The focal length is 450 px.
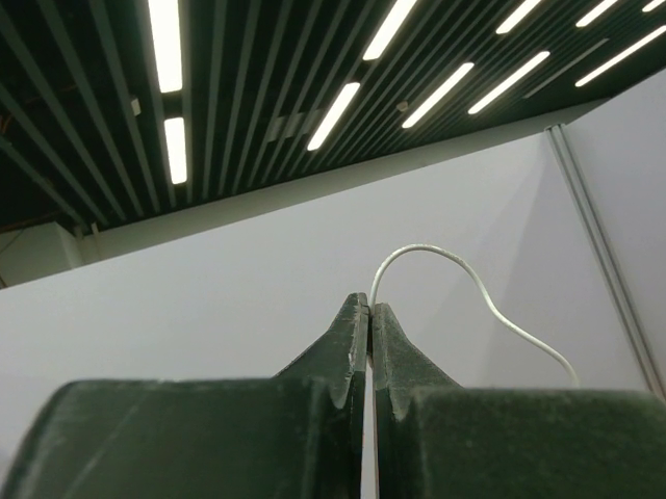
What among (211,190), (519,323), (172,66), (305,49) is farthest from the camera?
(211,190)

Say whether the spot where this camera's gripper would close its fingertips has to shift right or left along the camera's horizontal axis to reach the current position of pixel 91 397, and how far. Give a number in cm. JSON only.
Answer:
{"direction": "left", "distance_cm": 3.1}

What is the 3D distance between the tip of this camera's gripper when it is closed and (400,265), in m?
0.688

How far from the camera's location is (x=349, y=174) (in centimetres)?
500.3

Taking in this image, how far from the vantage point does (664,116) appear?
0.767 m

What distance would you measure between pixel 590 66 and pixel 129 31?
397.9 cm

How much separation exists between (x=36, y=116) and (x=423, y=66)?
8.652 feet

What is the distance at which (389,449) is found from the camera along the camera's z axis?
0.049 metres

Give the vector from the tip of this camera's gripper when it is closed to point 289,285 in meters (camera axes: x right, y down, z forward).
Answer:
(-0.086, 0.042, 0.638)

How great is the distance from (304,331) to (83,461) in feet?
2.477

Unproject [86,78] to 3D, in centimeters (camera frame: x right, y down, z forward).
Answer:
(-139.9, -97.7, 268.7)

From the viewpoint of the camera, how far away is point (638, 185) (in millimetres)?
847

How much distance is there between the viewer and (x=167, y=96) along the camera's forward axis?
301.5 cm

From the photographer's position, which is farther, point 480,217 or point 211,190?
point 211,190

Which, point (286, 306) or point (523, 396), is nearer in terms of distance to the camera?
point (523, 396)

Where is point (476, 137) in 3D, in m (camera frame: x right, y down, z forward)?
(1.643, -1.284, 5.042)

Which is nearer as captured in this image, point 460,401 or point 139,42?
point 460,401

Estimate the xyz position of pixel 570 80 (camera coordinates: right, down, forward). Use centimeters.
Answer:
(239.6, -170.9, 432.7)

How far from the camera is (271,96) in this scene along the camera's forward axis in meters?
3.351

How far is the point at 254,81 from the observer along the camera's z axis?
3150mm

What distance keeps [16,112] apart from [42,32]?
66.7 centimetres

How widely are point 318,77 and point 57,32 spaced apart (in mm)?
1586

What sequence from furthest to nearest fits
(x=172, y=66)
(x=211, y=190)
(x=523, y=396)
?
(x=211, y=190) > (x=172, y=66) > (x=523, y=396)

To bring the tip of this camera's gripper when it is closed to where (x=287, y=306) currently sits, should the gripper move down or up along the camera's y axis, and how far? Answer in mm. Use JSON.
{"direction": "down", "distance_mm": 77}

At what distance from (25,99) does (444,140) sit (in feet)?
12.526

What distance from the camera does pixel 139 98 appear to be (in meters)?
2.959

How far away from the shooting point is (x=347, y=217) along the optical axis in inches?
32.80
